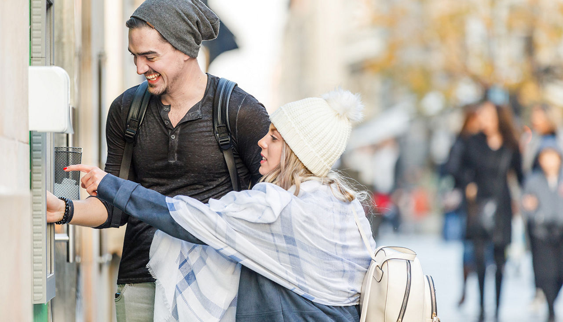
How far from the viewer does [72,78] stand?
28.7 ft

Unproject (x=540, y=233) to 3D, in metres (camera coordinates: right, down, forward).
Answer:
(2.73, 0.76, 15.91)

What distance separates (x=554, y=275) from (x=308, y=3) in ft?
172

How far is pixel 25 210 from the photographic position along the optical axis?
14.1 feet

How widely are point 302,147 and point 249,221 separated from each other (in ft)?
1.75

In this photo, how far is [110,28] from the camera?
14.0m

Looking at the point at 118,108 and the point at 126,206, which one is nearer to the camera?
the point at 126,206

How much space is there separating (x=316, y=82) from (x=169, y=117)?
51564mm

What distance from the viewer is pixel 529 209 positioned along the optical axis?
16031 millimetres

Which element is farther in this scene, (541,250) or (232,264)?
(541,250)

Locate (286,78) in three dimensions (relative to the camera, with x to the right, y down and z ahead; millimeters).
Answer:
(287, -4307, 79000)

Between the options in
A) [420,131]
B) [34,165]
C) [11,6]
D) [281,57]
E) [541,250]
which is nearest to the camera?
[11,6]

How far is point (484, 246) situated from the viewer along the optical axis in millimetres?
15734

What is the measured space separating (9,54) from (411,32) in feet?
124

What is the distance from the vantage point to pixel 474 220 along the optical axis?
15758 millimetres

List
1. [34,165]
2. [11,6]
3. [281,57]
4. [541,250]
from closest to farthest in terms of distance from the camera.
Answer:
[11,6], [34,165], [541,250], [281,57]

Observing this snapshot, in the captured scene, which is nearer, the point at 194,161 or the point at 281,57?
the point at 194,161

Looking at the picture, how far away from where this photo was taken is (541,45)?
117ft

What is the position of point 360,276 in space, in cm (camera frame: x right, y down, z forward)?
(28, 41, 529)

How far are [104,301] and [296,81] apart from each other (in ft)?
188

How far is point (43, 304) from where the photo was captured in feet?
17.4

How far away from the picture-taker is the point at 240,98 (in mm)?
5957

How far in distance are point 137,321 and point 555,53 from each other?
32600mm
